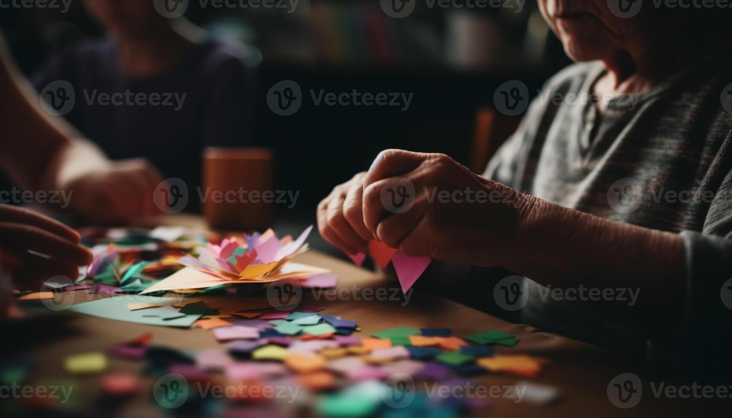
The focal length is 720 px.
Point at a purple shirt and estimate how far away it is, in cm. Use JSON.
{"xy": [159, 106], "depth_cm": 125.9}
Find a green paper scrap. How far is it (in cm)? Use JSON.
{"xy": [128, 315], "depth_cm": 51.3}
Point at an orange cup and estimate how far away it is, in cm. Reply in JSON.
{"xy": [238, 188], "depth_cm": 85.4}
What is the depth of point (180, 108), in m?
1.265
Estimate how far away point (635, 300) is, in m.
0.495
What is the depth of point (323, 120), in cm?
177.2
